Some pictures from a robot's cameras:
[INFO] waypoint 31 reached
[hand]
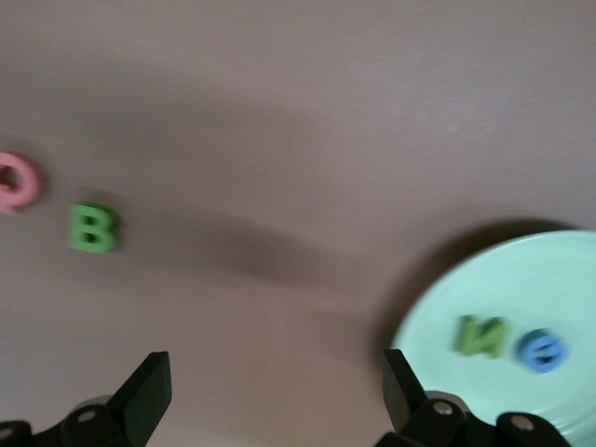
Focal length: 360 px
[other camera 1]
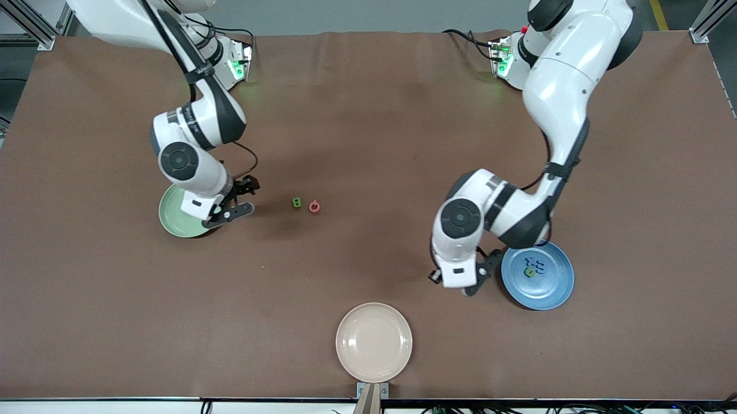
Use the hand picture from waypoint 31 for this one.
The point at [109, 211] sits 23.1 centimetres from the camera.
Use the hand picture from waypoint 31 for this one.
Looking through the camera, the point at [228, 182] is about 22.5 centimetres away.
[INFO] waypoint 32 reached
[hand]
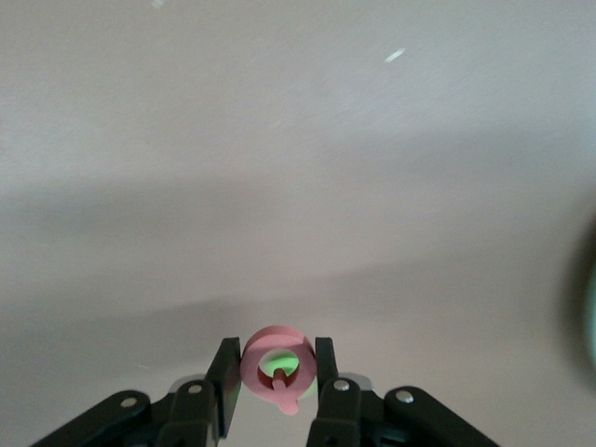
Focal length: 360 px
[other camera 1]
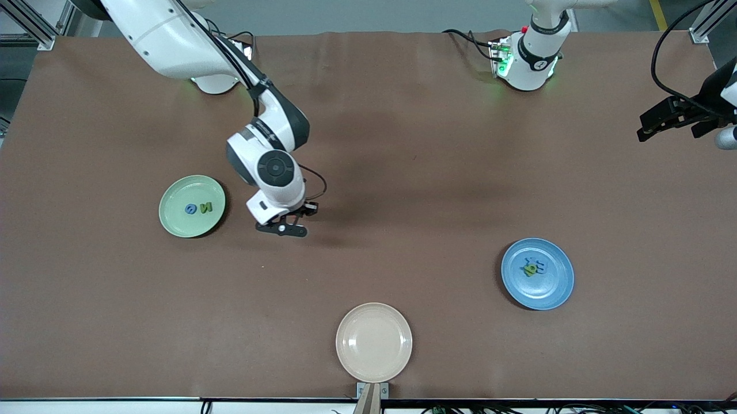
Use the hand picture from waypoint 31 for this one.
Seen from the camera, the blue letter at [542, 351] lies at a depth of 25.1 centimetres.
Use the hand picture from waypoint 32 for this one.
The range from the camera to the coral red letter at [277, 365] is 16.1 centimetres.
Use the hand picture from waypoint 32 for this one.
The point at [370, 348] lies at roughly 25.0 centimetres from the camera.
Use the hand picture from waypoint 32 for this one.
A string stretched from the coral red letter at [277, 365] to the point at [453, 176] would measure 16.1 centimetres.
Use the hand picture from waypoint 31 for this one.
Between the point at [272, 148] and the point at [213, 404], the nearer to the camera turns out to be the point at [272, 148].
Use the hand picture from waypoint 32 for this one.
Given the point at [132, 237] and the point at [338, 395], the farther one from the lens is the point at [132, 237].
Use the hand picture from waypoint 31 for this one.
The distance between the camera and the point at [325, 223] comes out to 23.3 centimetres.
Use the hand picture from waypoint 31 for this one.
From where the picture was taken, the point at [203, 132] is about 21.6 centimetres away.
